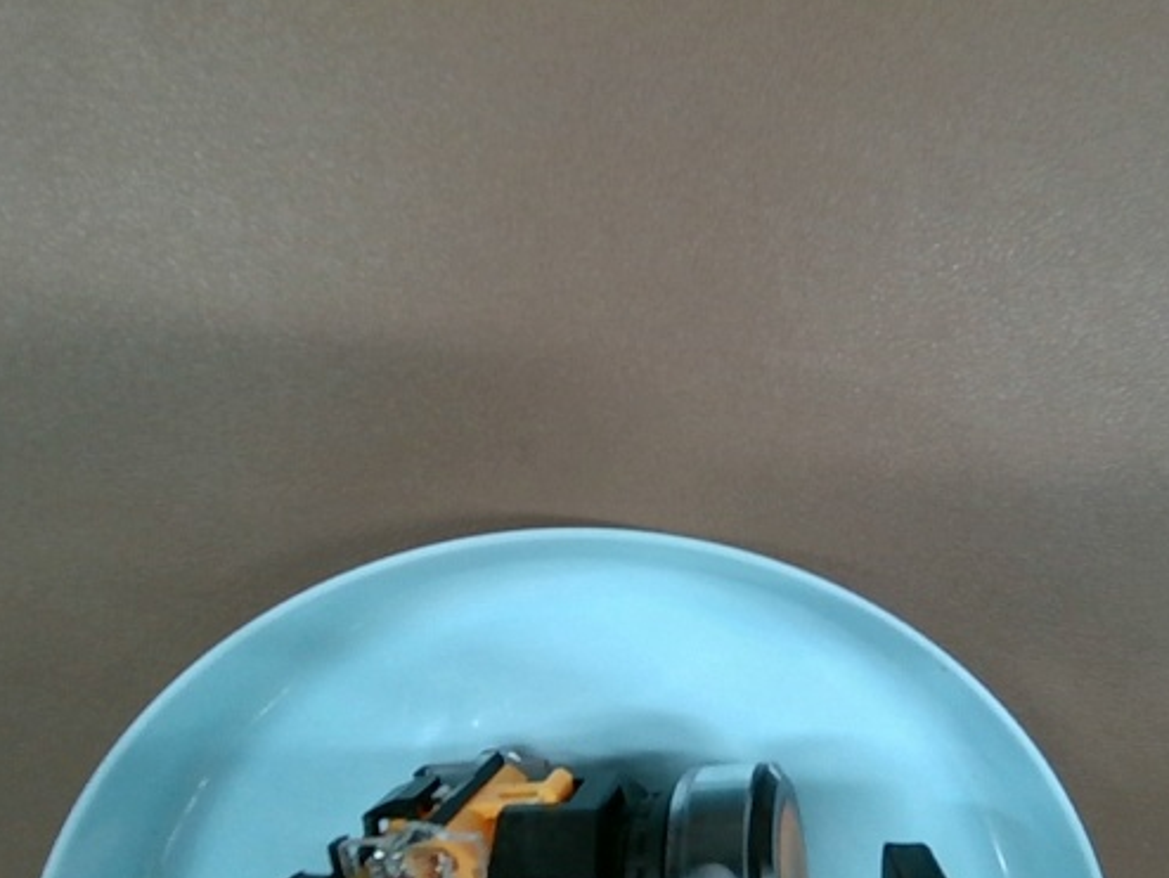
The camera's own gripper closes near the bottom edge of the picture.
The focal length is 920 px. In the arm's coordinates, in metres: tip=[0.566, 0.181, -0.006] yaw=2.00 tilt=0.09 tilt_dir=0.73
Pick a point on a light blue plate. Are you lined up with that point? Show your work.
Light blue plate: at (576, 644)
Where the gripper would land: (617, 865)
Offset right in the picture ≈ -0.005 m
Offset up in the picture ≈ 0.041 m
Picture right, in the arm's axes = (cos(yaw), sin(yaw)) = (cos(2.00), sin(2.00)) = (-0.416, 0.909)
Picture up, in the arm's axes = (-sin(yaw), cos(yaw)) = (-0.909, -0.416)
Move = offset right · picture right + offset up · picture up = -0.005 · (-0.416, 0.909) + 0.041 · (-0.909, -0.416) = (-0.035, -0.022) m
Target = tip + move = (0.566, 0.181) + (-0.035, -0.022) = (0.531, 0.159) m
Distance to move = √((-0.035)² + (-0.022)²) = 0.041 m
Lined up (within 0.02 m)? 0.041 ≥ 0.02, so no
